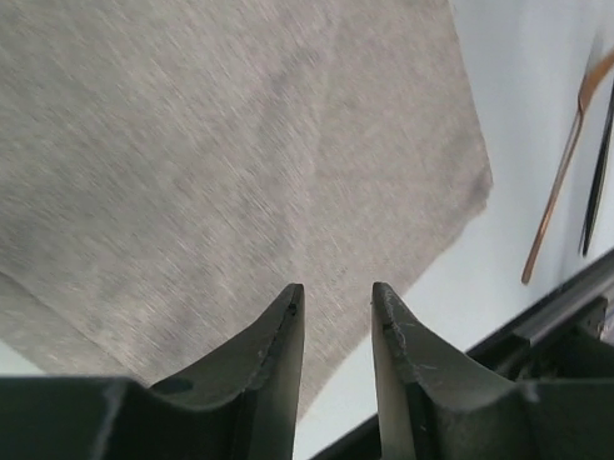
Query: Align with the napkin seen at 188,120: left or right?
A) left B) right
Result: A
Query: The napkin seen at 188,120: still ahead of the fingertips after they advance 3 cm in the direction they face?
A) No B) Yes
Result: B
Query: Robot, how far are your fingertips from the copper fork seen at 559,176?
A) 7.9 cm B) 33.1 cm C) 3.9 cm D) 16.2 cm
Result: B
